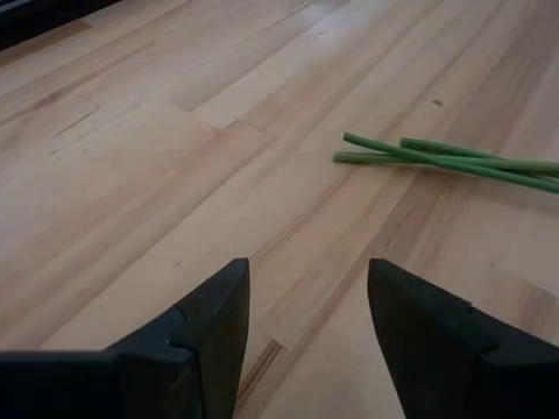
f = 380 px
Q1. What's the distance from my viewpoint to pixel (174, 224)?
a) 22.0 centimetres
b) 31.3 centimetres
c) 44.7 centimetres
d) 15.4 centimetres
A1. d

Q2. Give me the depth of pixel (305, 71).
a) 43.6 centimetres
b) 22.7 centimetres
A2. b

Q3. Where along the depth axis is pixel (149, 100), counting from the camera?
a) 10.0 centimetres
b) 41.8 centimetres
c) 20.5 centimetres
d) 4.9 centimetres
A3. c

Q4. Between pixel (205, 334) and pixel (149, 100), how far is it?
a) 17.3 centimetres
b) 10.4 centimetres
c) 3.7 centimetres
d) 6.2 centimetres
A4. a

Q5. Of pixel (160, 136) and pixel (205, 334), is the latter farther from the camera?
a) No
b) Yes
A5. a

